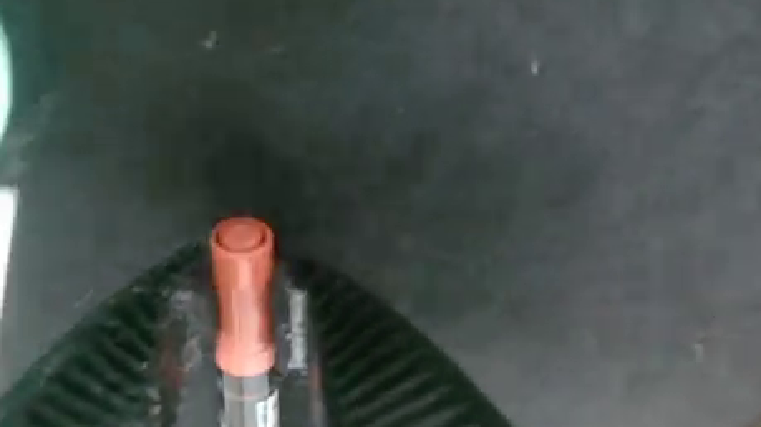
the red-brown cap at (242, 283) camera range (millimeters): 120
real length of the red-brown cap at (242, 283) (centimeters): 3
